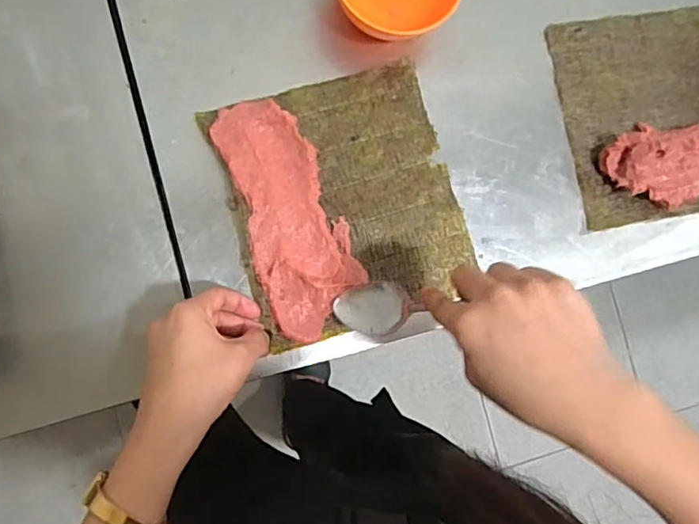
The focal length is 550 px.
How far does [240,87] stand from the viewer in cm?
44.5

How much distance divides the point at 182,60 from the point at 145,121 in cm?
5.8

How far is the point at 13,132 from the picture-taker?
1.357 feet

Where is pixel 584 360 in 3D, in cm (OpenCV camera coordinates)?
(12.4, 5.3, 29.7)

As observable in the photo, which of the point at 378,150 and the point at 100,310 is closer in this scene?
the point at 100,310

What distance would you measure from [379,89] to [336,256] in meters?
0.147

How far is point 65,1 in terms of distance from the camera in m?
0.428

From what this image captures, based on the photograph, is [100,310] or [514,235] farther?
[514,235]

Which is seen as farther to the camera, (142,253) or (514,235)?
(514,235)

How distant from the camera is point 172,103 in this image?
429 mm

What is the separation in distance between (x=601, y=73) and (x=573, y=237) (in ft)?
0.498

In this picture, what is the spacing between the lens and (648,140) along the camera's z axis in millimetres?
469

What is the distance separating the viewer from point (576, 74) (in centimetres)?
50.0

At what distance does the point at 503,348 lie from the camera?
0.302m

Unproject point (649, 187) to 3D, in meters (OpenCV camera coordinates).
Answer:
(0.255, -0.064, 0.482)

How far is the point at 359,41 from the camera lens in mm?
469

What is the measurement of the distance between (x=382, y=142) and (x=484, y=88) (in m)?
0.105

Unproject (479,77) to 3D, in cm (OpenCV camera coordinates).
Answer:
(11.2, -16.0, 48.7)

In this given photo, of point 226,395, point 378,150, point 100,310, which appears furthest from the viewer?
point 378,150

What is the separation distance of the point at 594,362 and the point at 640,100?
319 mm

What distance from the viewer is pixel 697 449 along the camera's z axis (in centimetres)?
29.1

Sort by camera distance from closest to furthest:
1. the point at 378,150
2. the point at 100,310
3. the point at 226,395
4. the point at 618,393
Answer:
the point at 618,393, the point at 226,395, the point at 100,310, the point at 378,150

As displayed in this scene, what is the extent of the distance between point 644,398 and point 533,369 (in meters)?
0.059
